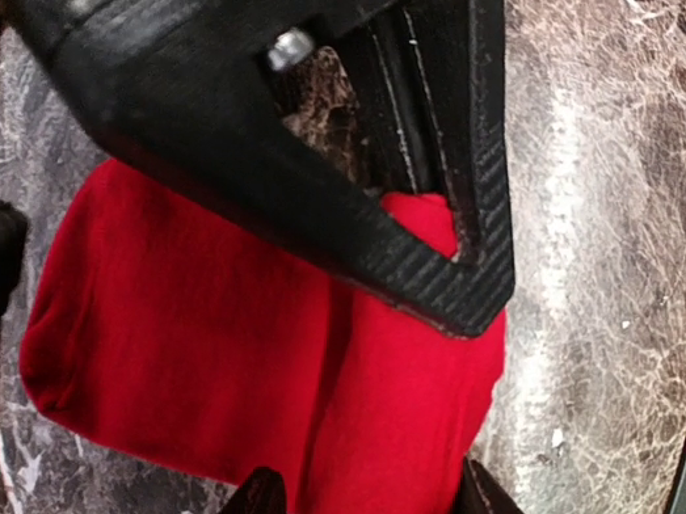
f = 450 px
As far as I can tell, the red fabric located at <186, 345> is 108 millimetres from the camera.
The lateral shift required before the jaws line up with the red fabric located at <186, 345> is 46 millimetres to the left.
Per the wrist feed, pointing the jaws at the red fabric located at <186, 345> needs a move up.
